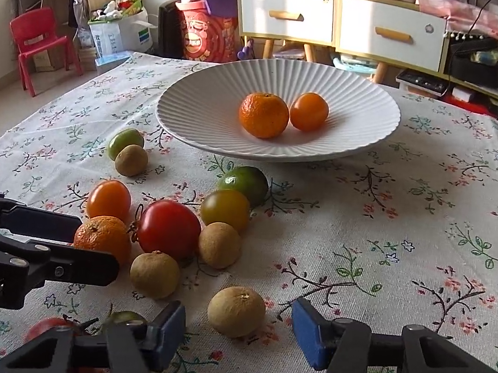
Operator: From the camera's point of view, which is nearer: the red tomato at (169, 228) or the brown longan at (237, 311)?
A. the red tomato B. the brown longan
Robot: B
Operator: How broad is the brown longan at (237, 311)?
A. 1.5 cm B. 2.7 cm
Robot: B
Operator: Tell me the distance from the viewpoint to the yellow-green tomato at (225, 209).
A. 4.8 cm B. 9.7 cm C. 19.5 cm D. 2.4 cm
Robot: C
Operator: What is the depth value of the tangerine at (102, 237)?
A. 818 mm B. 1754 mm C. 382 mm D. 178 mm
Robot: D
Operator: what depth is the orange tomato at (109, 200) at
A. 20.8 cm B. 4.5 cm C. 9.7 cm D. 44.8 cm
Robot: A
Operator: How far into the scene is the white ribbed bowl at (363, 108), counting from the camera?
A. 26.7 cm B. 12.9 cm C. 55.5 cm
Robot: A
